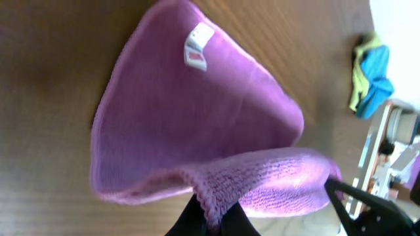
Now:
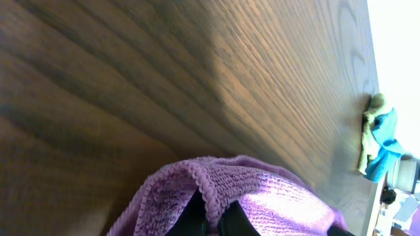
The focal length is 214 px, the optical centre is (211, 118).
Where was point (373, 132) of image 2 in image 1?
[361, 65]
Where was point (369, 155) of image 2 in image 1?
[360, 94]
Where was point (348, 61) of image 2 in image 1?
out of view
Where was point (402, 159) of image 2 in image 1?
[402, 113]
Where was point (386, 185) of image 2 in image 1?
[385, 138]
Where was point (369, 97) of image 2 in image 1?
[361, 35]
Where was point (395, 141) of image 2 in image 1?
[386, 79]
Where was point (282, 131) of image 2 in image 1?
[259, 30]
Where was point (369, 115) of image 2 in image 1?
[358, 49]
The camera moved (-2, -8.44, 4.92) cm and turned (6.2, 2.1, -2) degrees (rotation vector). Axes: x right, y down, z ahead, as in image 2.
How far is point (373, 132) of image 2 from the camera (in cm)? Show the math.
Same point in image 1: (361, 65)
Lens distortion: small
With the camera's turn undone = (361, 65) rotated by (-6.2, -2.1, 2) degrees = (348, 95)
Shift in y = 95 - 132 = -37 px
Pixels from centre = 95 - 118 = -23 px
Depth = (focal length * move down - pixels from centre * move ahead) / shift = (214 * (-8.44) - (-23) * 4.92) / (-37) = (-1806.16 - (-113.16)) / (-37) = -1693 / (-37) = 45.8 cm
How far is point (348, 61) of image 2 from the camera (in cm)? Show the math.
Same point in image 1: out of view, so can't triangulate
Depth by eye: about 32.7 cm
